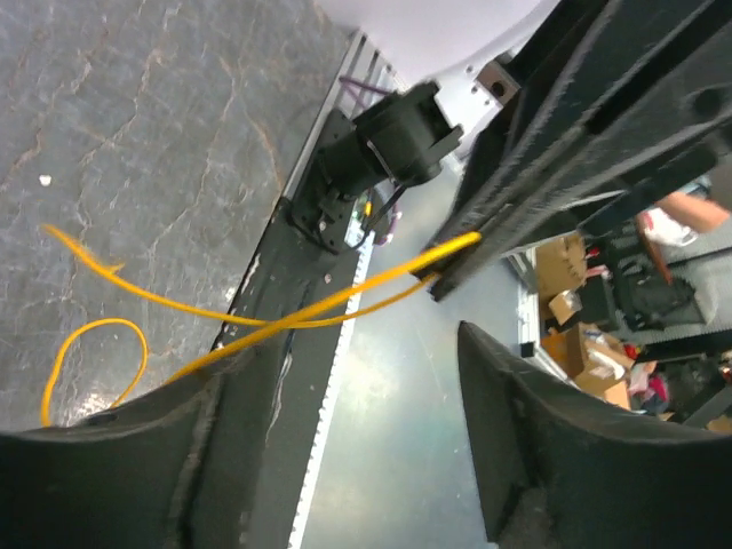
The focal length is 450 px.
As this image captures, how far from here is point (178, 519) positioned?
0.240 ft

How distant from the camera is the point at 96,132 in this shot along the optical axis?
0.320 metres

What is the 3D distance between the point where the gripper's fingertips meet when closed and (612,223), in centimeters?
10.0

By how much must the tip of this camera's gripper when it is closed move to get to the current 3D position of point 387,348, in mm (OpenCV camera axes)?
(18, 61, 348)

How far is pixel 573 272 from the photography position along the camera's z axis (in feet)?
8.851

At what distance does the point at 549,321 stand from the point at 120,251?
9.828 ft

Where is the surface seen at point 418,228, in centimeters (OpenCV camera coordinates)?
(6.3, -6.7, 63.3)

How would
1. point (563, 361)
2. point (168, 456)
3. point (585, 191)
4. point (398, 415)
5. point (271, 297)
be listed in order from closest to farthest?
point (168, 456) → point (585, 191) → point (271, 297) → point (398, 415) → point (563, 361)

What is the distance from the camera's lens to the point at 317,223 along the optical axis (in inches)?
18.07

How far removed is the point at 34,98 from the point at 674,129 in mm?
361

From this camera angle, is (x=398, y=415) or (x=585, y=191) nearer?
(x=585, y=191)

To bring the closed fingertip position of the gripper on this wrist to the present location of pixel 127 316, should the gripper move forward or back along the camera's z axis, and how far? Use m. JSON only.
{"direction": "forward", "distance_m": 0.150}

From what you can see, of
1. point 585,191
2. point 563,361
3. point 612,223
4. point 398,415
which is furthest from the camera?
point 563,361

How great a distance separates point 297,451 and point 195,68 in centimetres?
35.2

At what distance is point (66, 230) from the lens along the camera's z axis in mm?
285

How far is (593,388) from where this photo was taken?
2.268 meters

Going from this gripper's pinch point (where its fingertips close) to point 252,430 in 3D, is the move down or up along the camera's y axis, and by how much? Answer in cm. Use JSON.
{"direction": "down", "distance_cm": 2.1}

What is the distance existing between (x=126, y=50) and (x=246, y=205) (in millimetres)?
153

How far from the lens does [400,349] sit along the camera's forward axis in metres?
0.515

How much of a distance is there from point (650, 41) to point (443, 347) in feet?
1.646

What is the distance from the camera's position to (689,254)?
355.7 centimetres

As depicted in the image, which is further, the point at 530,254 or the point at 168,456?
the point at 530,254

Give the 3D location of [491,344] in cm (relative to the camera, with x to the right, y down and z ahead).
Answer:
(3.2, 1.9, 12.1)

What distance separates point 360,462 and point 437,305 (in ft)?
0.824

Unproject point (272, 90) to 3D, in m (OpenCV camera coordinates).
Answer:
(-0.109, -0.200, 0.484)

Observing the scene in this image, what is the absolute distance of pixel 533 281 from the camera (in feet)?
2.967

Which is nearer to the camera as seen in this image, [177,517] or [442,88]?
[177,517]
